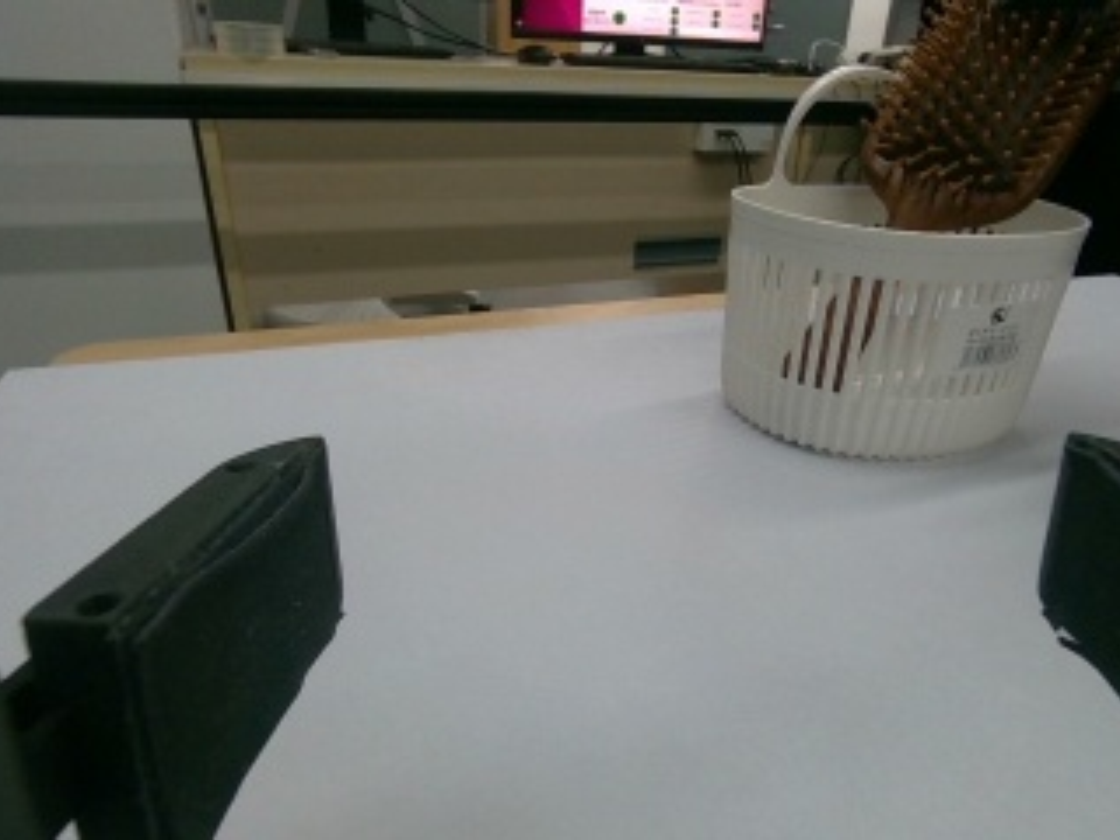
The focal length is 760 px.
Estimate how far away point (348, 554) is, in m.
0.26
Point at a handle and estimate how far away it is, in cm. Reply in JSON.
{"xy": [848, 71], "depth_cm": 35.8}
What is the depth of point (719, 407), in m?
0.38
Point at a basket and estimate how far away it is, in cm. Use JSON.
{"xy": [887, 323], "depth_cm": 30.2}
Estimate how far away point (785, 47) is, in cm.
235.3
